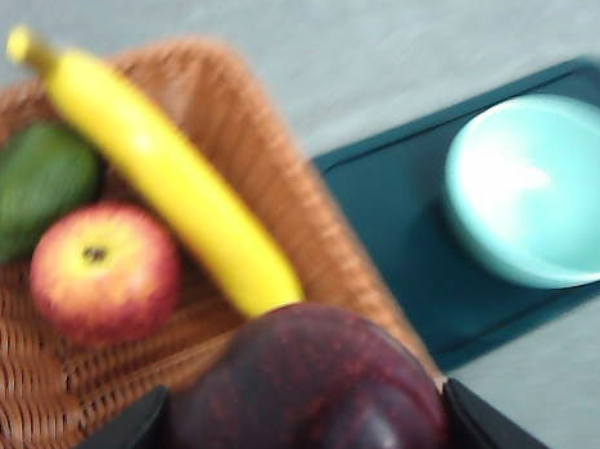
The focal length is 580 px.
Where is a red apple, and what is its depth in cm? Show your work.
Position in the image: (105, 271)
Edge pixels: (92, 205), (117, 341)
Size in pixels = √((117 - 92)² + (341 - 205)²) = 138 px
Actual size ≈ 6.7 cm
Distance from the camera = focal length × actual size / size in pixels = 580 × 6.7 / 138 = 28.2 cm
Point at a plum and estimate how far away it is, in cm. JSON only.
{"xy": [310, 440], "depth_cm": 8.9}
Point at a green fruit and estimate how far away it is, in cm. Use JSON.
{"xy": [31, 184], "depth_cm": 29.7}
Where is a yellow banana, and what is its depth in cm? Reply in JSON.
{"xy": [165, 169], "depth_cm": 31.0}
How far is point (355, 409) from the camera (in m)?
0.092
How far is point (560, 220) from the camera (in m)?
0.383
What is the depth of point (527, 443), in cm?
9.3
